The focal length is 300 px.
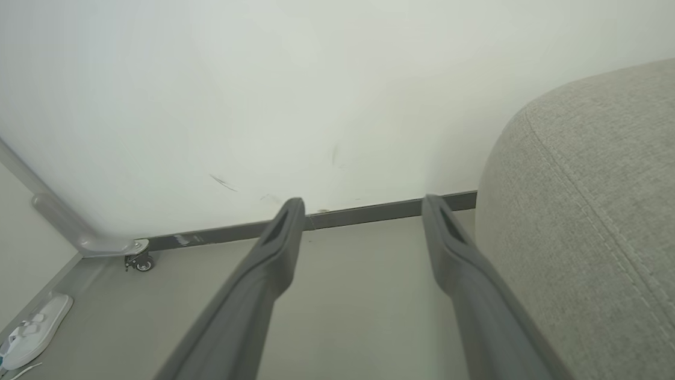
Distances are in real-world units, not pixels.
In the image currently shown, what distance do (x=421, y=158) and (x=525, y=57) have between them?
224mm

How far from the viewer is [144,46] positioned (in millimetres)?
489

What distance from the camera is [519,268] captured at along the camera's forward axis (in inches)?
8.30

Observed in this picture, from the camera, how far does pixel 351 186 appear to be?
623 mm

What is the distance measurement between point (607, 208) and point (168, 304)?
2.492 feet

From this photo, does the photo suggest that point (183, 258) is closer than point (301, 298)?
No

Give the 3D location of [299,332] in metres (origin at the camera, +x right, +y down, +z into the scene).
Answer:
(-0.065, 0.248, 0.516)

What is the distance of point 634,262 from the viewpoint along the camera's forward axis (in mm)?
127

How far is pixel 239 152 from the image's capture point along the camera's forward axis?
60.0 cm

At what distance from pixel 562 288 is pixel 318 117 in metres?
0.44

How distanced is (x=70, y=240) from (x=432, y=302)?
87.6cm

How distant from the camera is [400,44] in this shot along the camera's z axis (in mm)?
441

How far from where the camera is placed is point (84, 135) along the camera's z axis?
0.62m

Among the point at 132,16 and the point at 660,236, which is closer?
the point at 660,236

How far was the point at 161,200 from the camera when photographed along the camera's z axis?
71.2 cm

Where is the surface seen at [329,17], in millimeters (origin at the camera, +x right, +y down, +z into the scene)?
(-10, -247, 430)

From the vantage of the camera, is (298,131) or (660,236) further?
(298,131)
